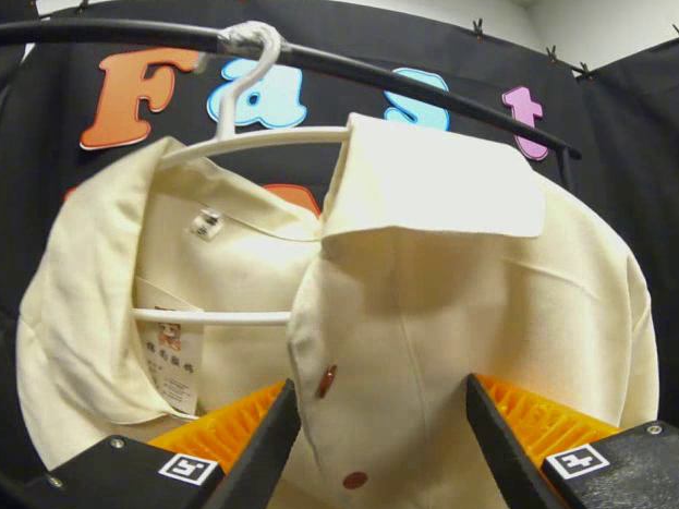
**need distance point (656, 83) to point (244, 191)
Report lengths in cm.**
My estimate is 155.9 cm.

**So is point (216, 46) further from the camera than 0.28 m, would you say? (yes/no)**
no

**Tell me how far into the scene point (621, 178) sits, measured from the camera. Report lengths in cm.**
About 99.5 cm.

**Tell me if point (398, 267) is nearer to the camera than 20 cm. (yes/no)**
yes

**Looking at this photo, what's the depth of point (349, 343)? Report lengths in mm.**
Its depth is about 140 mm.

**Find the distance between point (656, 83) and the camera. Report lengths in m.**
The depth is 0.769 m.

